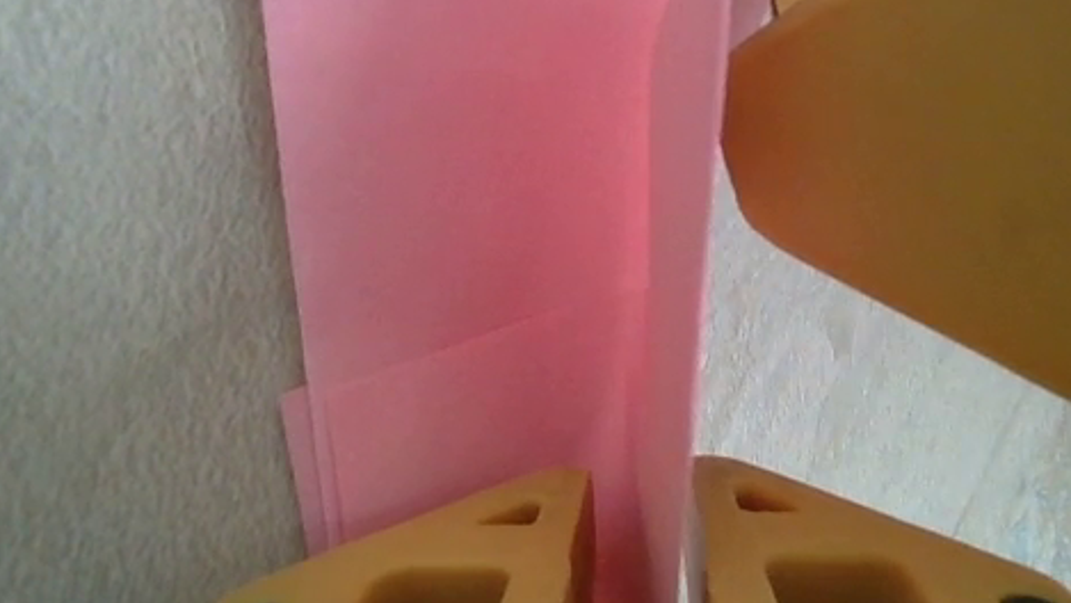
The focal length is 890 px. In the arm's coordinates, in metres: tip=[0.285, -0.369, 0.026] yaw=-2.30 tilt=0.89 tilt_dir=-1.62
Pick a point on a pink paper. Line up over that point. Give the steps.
Pink paper: pixel (496, 42)
Where the gripper would land: (574, 479)
Offset right in the picture: about -0.014 m
Offset up in the picture: about 0.047 m
Picture right, in the arm's axes = (cos(yaw), sin(yaw)) = (cos(-2.30), sin(-2.30)) = (-0.666, -0.746)
Picture up, in the arm's axes = (-sin(yaw), cos(yaw)) = (0.746, -0.666)
Move = offset right * picture right + offset up * picture up = -0.014 * (-0.666, -0.746) + 0.047 * (0.746, -0.666) = (0.044, -0.021) m
Goal = tip + move = (0.285, -0.369) + (0.044, -0.021) = (0.329, -0.390) m
Distance to move = sqrt(0.044^2 + (-0.021)^2) = 0.049 m
Lined up to begin with (within 0.02 m)? 0.049 >= 0.02, so no
